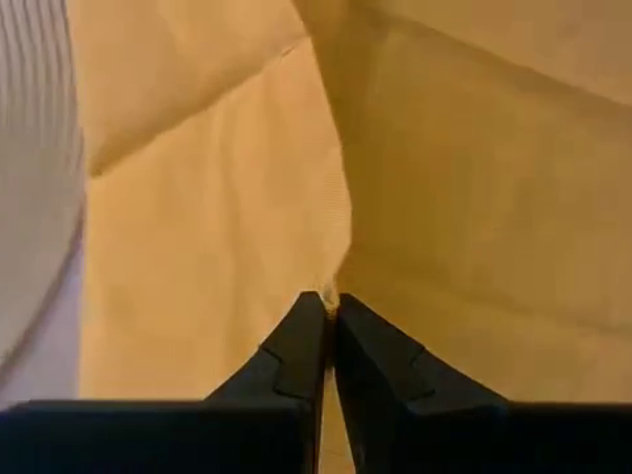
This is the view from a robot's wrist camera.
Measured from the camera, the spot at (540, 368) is 22.6 centimetres away.
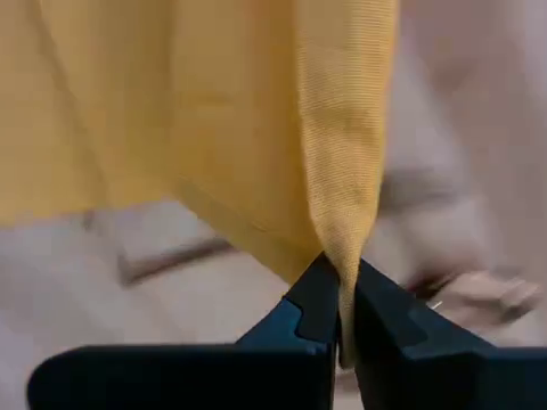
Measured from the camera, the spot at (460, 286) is 19.1 centimetres away.
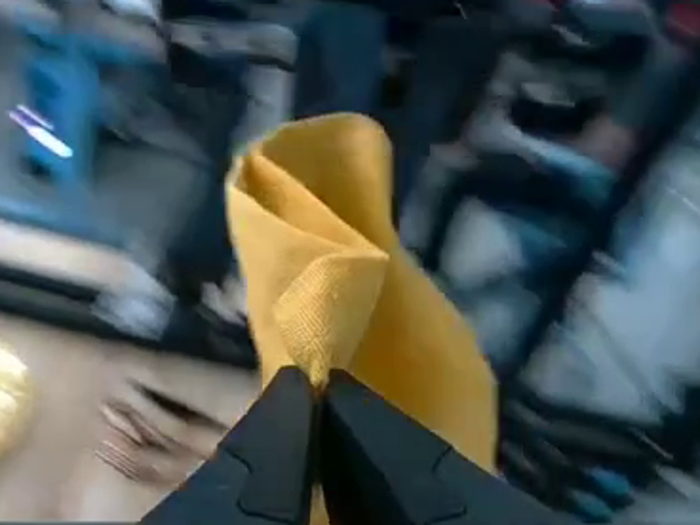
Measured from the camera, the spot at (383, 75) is 22.6 centimetres away.
